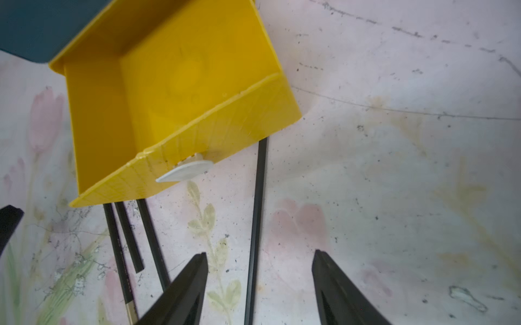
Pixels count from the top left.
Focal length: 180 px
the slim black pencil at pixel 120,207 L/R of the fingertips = left
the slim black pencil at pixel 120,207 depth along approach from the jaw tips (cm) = 10.9
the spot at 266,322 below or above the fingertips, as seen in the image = below
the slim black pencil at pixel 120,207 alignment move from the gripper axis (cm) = left 16.8 / down 5.9
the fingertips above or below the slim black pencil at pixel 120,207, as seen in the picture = below
